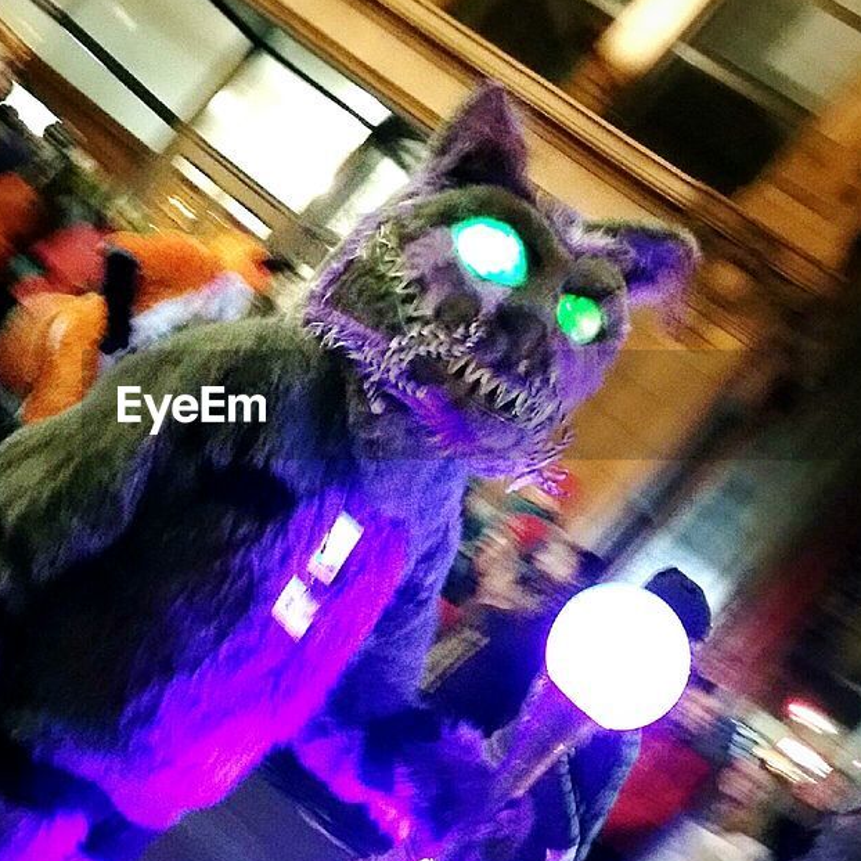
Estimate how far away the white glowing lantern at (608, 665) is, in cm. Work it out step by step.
Edge pixels: (617, 582), (617, 731)
Actual size ≈ 23.3 cm
Apparent size = 731 − 582 = 149 px
Focal length ≈ 1140 px
Distance = focal length × actual size / apparent size = 1140 × 23.3 / 149 = 178.3 cm
